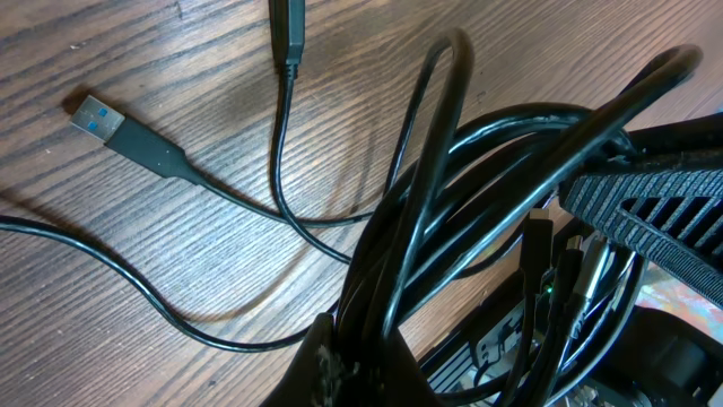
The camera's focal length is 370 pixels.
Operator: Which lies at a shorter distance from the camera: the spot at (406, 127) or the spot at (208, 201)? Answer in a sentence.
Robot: The spot at (208, 201) is nearer the lens.
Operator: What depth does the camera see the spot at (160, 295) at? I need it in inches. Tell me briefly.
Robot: Approximately 7 inches.
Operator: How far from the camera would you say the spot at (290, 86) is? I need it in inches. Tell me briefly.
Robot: About 7 inches from the camera.
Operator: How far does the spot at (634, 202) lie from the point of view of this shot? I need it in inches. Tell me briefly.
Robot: 4 inches from the camera.
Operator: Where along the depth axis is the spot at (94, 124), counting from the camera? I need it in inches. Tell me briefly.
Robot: Approximately 5 inches.
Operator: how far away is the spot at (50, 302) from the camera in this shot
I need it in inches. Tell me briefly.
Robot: Close to 6 inches.
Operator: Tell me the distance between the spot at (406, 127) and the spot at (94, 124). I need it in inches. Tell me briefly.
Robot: Looks like 6 inches.
